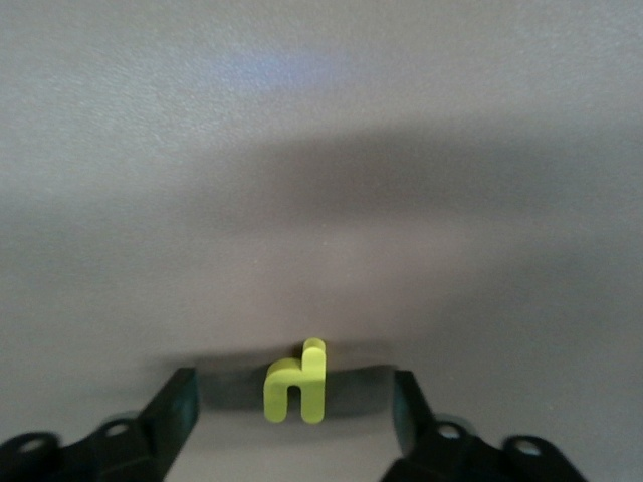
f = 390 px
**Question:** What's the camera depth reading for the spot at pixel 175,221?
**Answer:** 0.139 m

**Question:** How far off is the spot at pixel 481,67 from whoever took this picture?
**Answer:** 0.124 m

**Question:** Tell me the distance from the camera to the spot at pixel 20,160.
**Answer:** 0.134 m

